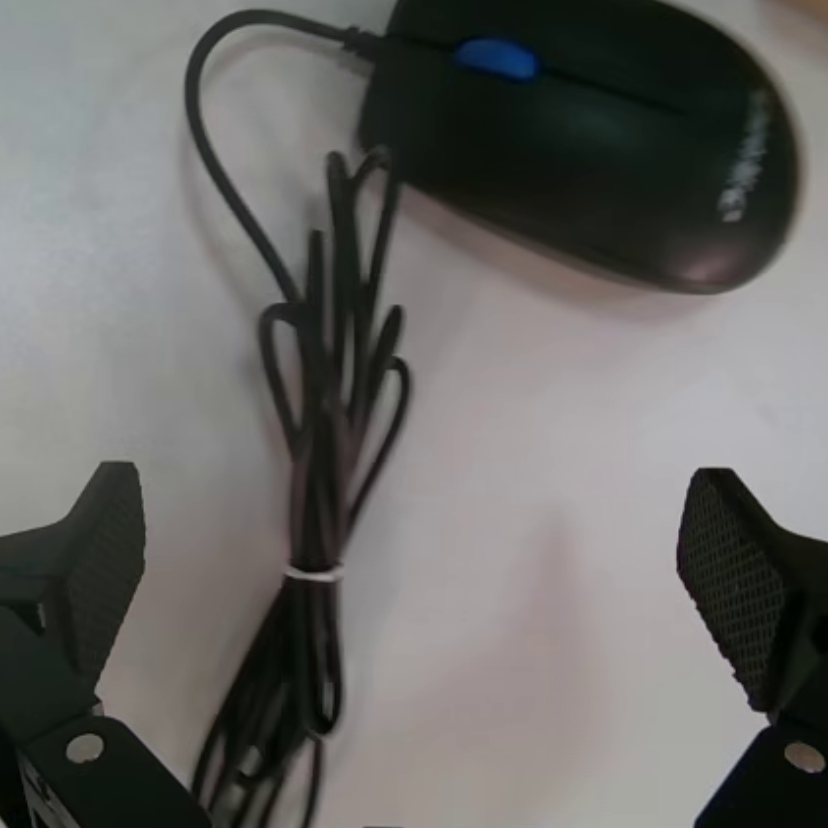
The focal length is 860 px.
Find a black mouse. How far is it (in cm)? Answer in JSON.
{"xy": [571, 107], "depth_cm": 18.0}
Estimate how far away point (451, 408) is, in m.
0.209
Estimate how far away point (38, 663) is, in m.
0.094
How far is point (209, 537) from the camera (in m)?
0.195
